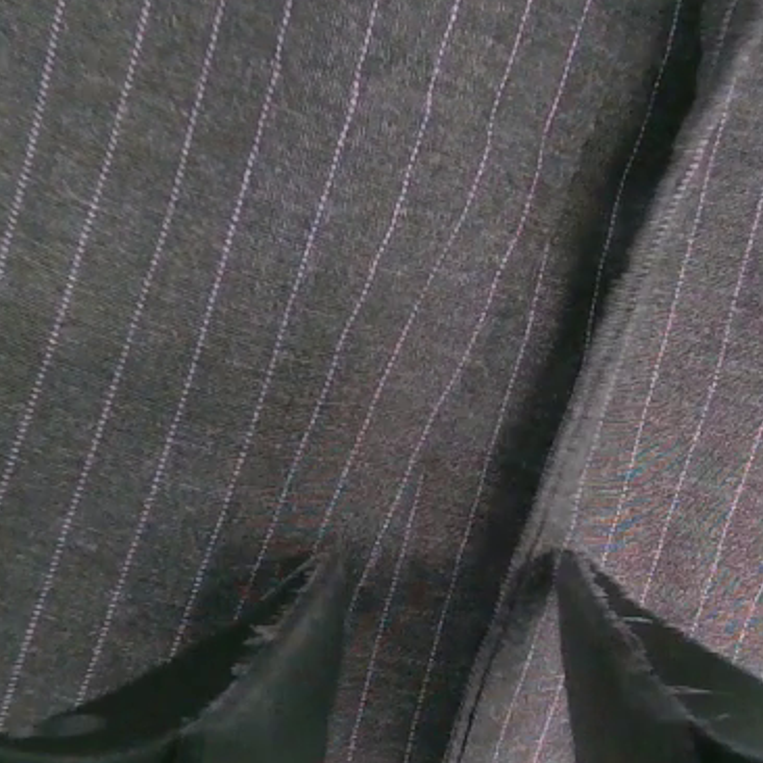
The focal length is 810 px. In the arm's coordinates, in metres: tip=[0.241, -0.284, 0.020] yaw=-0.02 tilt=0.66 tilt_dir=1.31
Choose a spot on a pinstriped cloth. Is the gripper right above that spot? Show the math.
Pinstriped cloth: at (192, 276)
Going straight down, the gripper lands at: (448, 560)
Error right in the image: about -0.040 m
Error up in the image: about 0.052 m
Image right, in the arm's axes = (cos(yaw), sin(yaw)) = (cos(-0.02), sin(-0.02)) = (1.000, -0.020)
Image up, in the arm's axes = (-sin(yaw), cos(yaw)) = (0.020, 1.000)
Move = error right * image right + error up * image up = -0.040 * (1.000, -0.020) + 0.052 * (0.020, 1.000) = (-0.039, 0.053) m
Target = tip + move = (0.241, -0.284) + (-0.039, 0.053) = (0.202, -0.231) m
Distance to move = sqrt((-0.039)^2 + 0.053^2) = 0.066 m
Lined up (within 0.02 m)? 0.066 >= 0.02, so no
